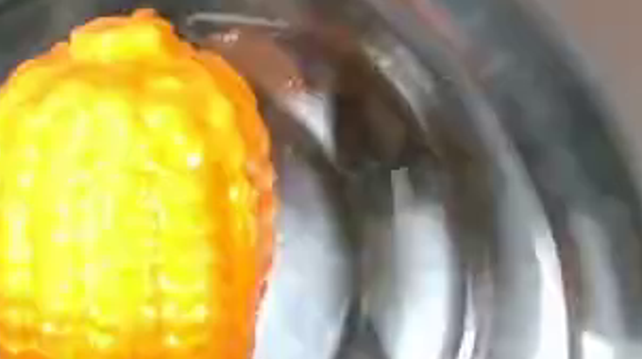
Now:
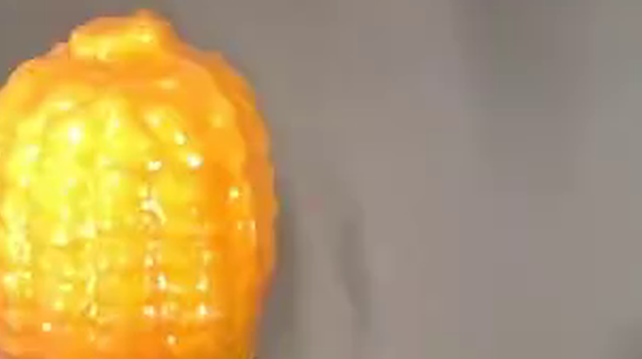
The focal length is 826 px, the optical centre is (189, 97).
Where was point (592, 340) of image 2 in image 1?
out of view
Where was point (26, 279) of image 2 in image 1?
moved
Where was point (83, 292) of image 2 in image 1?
moved
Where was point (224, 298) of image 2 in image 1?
moved
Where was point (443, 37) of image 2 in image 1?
out of view
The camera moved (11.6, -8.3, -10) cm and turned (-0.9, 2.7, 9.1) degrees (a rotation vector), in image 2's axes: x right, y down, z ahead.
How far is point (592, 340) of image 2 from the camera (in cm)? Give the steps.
In image 1: out of view, so can't triangulate
Depth by eye ≈ 38.4 cm
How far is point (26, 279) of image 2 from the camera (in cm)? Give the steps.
In image 1: it moved, so can't triangulate
Depth by eye ≈ 11.1 cm
